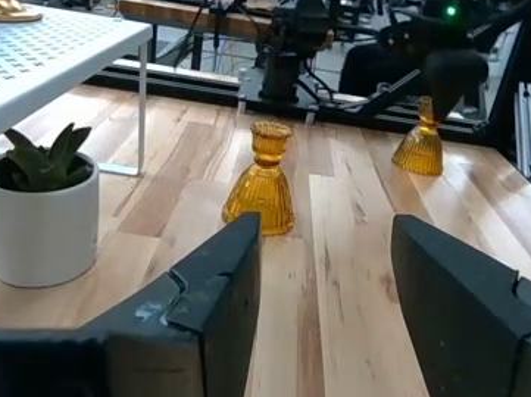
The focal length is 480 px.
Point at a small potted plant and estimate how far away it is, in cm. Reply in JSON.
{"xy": [38, 181], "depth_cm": 32.3}
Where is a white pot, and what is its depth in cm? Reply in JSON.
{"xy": [41, 224], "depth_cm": 31.6}
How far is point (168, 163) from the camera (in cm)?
55.3
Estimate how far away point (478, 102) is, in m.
0.834
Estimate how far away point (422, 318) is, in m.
0.088
